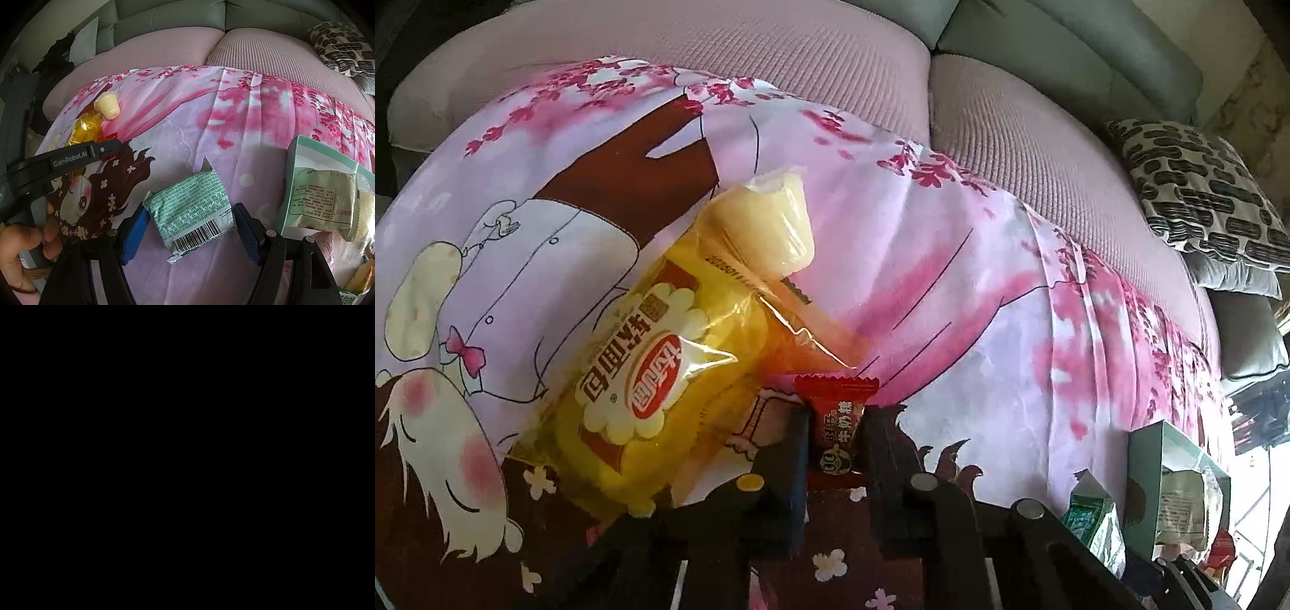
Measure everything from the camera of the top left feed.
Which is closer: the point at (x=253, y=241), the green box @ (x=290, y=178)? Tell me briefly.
The point at (x=253, y=241).
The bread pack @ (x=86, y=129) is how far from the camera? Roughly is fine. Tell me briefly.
Looks like 6 inches.
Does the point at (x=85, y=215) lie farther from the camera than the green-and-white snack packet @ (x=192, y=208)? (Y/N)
Y
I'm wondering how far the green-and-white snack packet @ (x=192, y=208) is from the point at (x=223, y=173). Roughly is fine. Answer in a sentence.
They're about 2 inches apart.
